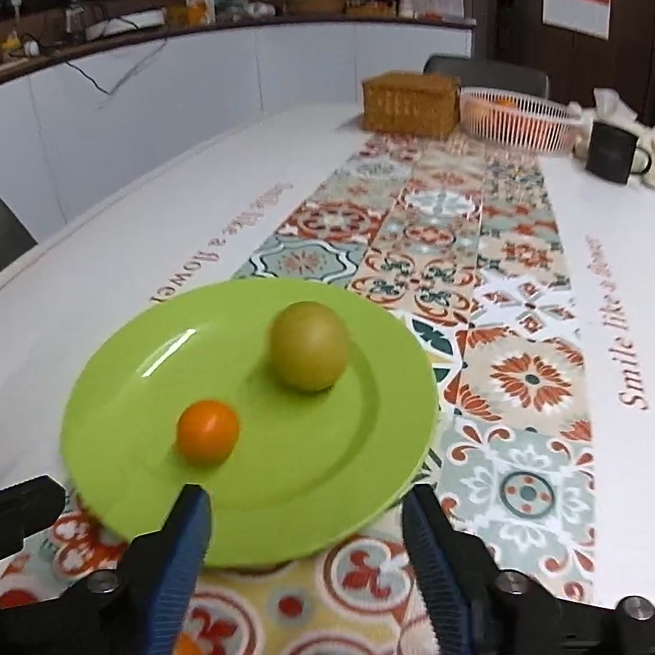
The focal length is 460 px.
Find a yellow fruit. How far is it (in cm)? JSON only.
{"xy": [309, 335], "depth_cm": 24.3}
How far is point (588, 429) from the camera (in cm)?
24.1
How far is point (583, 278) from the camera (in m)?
0.36
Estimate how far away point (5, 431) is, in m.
0.26
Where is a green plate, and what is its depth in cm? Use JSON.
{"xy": [313, 465], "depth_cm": 23.2}
